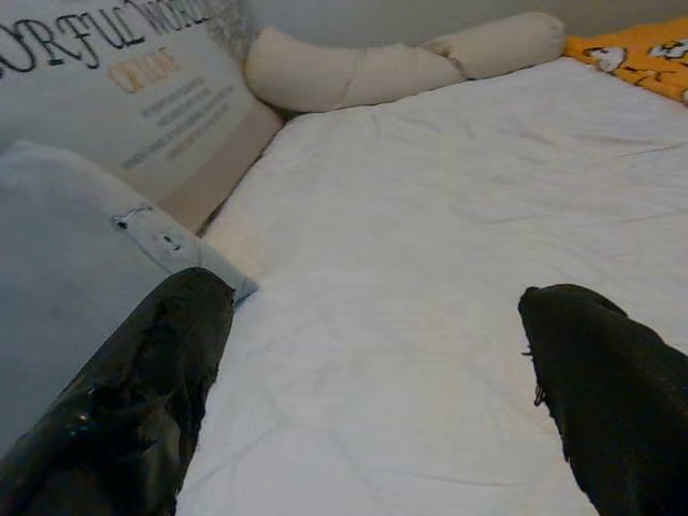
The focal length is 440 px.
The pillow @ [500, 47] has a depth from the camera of 97.1 centimeters.
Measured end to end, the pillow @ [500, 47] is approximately 25.6 centimeters.
